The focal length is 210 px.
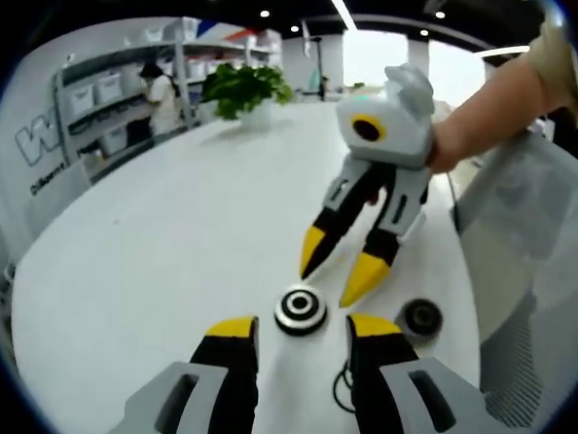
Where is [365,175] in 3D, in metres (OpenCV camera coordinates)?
(0.071, -0.039, 0.181)

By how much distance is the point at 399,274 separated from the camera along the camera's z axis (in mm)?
188

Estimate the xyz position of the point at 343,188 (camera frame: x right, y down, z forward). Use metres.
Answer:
(0.051, -0.027, 0.191)

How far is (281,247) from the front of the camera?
9.39 inches

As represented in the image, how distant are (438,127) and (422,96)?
3.46 inches

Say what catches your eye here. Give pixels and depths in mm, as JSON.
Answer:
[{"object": "wheel", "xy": [301, 309], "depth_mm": 151}]

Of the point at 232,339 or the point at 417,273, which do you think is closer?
the point at 232,339

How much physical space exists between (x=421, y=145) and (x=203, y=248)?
10.16 inches

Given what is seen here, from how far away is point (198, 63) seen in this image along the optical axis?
1.92 metres

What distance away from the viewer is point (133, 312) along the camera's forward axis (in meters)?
0.17

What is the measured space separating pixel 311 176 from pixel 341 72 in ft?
17.04

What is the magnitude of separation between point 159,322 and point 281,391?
0.452 feet

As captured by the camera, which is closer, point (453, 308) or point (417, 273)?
point (453, 308)

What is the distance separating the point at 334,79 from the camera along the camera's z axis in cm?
420.6

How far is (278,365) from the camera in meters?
0.13

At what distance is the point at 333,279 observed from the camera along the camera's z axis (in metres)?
0.20

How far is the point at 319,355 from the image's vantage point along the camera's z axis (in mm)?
135

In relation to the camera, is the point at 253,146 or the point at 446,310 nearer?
the point at 446,310
